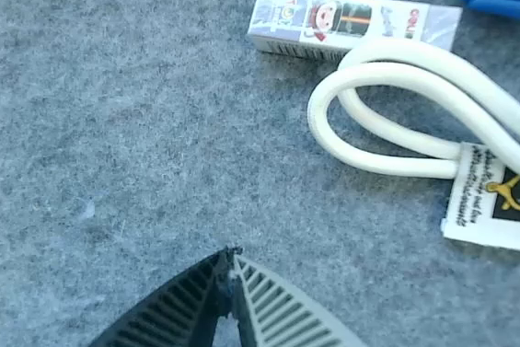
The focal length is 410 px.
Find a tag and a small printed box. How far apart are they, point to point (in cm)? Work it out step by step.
Tag: at (492, 204), depth ≈ 11.9 cm
Small printed box: at (295, 23), depth ≈ 12.7 cm
Gap in the image plane ≈ 7.8 cm
Depth gap = 12.7 − 11.9 = 0.8 cm
Total distance = √(gap in the image plane² + depth gap²) = √(7.8² + 0.8²) = 7.8 cm
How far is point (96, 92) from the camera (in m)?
0.160
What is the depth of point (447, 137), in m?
0.127
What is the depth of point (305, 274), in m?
0.135
